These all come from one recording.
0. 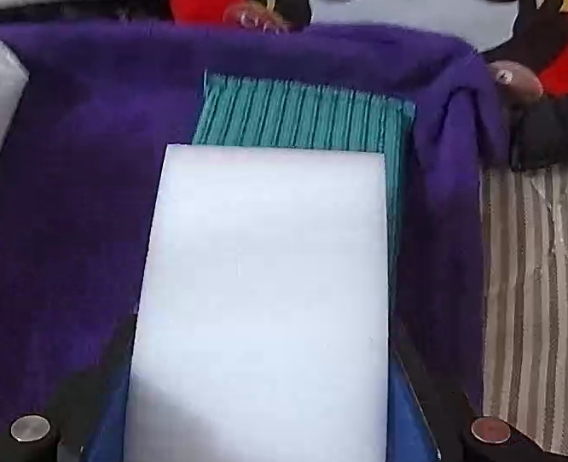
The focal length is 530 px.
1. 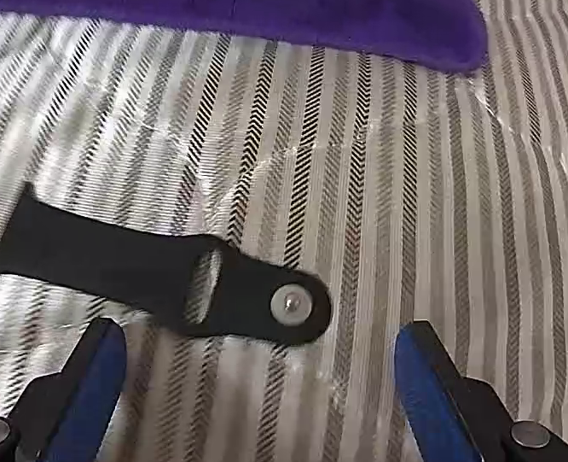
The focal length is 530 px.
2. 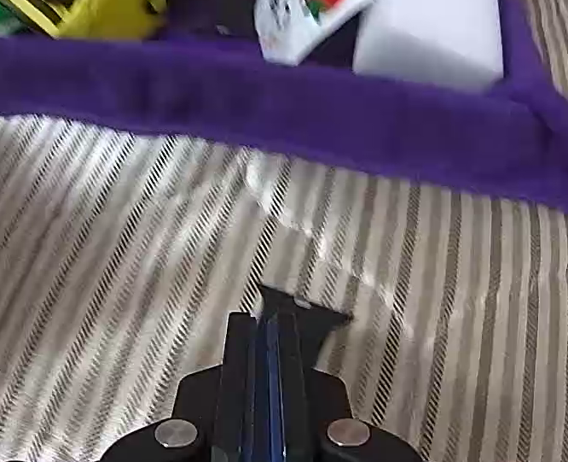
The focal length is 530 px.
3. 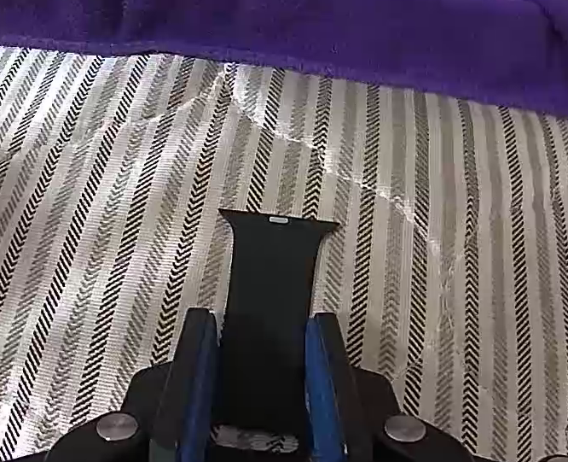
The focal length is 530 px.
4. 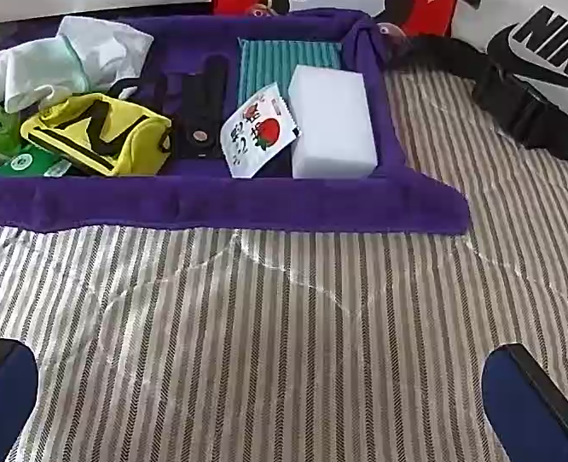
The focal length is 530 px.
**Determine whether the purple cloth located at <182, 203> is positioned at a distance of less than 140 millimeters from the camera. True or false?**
false

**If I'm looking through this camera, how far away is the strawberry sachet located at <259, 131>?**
356 millimeters

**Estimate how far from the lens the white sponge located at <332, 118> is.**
343 millimeters

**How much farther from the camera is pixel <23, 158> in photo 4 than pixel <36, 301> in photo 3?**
222 millimeters

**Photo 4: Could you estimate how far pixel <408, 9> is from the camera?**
447 millimeters

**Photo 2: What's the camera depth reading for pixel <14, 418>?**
144 millimeters

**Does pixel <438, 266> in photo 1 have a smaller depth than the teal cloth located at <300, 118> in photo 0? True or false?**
true

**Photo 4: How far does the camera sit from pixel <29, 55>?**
350 millimeters

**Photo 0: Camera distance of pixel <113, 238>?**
209 millimeters

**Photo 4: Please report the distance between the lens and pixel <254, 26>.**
449 millimeters

